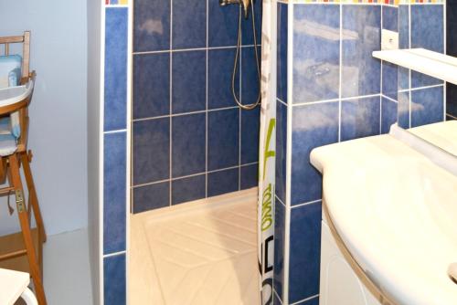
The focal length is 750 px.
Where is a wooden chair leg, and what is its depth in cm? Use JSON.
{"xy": [33, 194], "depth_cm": 307.2}
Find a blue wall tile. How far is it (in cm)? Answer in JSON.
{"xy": [115, 69], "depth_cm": 210.1}
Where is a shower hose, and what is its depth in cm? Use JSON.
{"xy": [238, 58], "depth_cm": 329.2}
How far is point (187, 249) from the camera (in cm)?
308.5
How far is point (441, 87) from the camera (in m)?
2.130
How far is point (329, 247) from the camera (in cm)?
216.7
